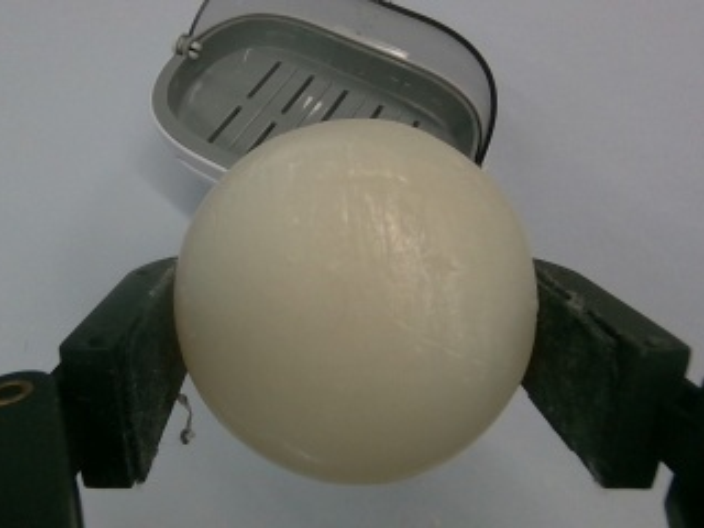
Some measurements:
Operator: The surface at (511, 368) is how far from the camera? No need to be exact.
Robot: ~3 inches
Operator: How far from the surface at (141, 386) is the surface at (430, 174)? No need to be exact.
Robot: ~2 inches
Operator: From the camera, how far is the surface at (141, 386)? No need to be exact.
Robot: ~3 inches
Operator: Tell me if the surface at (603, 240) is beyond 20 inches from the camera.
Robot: no
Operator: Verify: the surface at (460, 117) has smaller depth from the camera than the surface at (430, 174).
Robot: no
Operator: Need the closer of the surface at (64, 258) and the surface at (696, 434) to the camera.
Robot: the surface at (696, 434)
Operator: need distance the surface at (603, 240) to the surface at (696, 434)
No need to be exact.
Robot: ~6 inches
